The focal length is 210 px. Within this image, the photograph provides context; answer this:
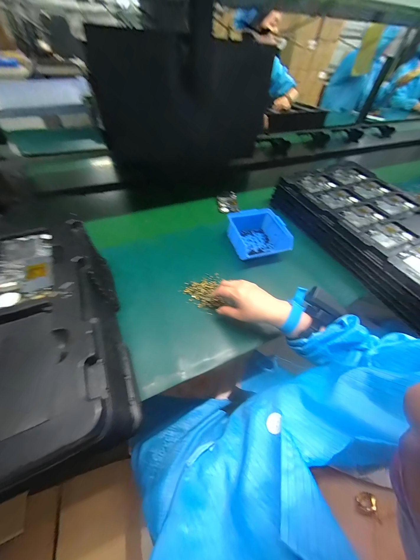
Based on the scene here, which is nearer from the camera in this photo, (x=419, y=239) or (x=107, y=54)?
(x=419, y=239)

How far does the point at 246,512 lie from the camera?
0.161 metres

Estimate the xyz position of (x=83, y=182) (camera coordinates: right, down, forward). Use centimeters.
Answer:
(-54.4, -42.0, 90.1)

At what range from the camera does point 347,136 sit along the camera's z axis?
1187 millimetres

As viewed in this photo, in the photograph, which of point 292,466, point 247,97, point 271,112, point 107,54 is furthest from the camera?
point 271,112

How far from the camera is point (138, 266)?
504mm

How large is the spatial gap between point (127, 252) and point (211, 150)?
57.7cm

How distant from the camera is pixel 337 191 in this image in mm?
615

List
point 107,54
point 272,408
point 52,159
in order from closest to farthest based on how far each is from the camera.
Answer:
point 272,408
point 107,54
point 52,159

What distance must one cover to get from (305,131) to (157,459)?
60.79 inches

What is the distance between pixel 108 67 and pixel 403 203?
967mm

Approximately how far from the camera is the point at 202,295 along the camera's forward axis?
1.463 ft

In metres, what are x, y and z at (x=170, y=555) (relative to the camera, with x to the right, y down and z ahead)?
(-0.027, 0.190, 0.144)

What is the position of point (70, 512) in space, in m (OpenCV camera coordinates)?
(-0.379, 0.631, 0.568)

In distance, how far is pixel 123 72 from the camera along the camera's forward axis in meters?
0.648

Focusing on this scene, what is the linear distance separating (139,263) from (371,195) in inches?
27.13

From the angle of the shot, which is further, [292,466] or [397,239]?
[397,239]

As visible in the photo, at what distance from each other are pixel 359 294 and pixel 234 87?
0.950 m

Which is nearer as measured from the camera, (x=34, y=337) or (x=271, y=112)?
(x=34, y=337)

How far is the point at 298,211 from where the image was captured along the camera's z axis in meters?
0.598

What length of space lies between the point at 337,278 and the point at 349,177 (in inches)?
15.36

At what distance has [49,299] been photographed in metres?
0.256

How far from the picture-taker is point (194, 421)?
1.500 feet
